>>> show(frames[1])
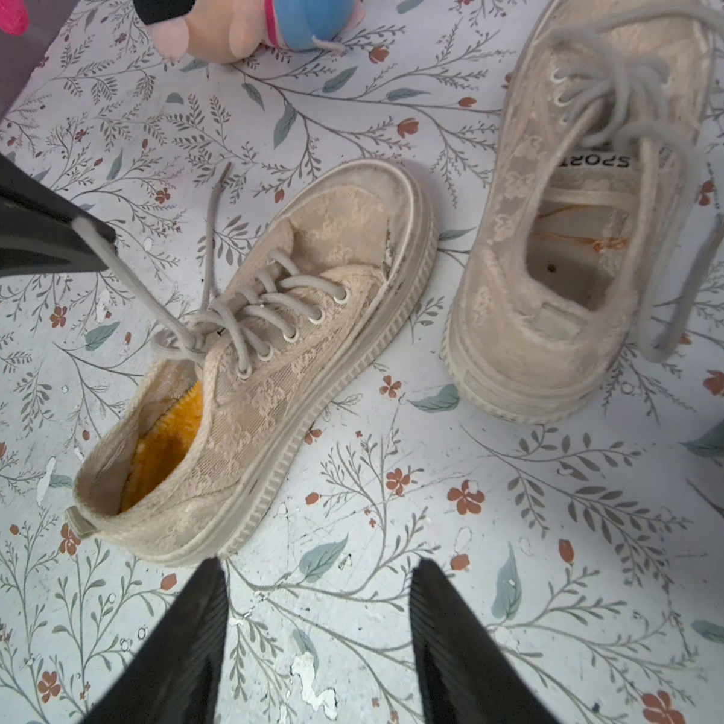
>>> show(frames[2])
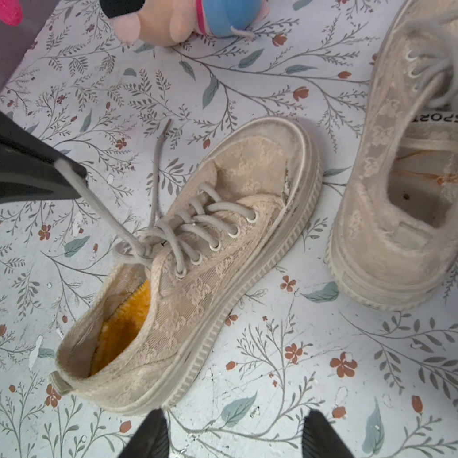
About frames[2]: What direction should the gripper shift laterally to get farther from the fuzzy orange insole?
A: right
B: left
A: right
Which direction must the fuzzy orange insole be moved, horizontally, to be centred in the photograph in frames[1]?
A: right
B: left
A: right
